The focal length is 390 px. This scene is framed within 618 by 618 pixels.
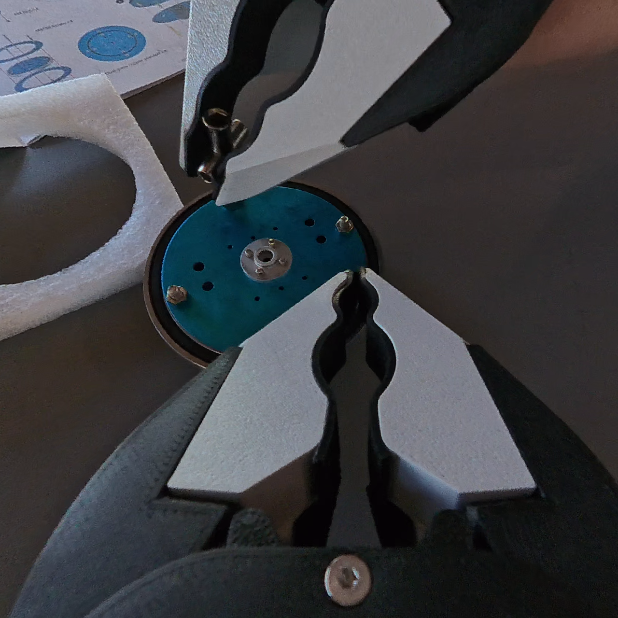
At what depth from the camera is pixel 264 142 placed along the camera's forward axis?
12.7 centimetres

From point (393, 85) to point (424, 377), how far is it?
0.08 m

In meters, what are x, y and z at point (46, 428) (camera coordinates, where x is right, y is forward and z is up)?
(-0.096, 0.162, -0.045)

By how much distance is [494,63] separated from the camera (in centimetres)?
8.7

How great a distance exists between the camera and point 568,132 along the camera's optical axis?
22.4 centimetres

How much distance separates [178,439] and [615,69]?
1.180ft

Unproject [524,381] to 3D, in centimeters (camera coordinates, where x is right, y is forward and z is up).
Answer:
(9.5, 15.8, -3.2)

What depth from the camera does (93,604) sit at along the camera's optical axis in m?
0.06

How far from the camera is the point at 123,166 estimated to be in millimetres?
221

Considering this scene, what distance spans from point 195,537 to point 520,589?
46 millimetres

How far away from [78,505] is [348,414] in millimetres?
104

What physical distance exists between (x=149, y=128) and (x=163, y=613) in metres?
0.24

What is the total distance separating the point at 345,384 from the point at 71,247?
0.470 ft

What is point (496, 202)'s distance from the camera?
7.94 inches

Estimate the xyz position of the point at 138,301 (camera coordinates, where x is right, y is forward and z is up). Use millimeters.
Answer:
(-72, 184, 3)

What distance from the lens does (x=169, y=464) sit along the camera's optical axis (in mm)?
73

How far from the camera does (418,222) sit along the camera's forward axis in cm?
19.8

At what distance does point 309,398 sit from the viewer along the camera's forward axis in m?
0.08
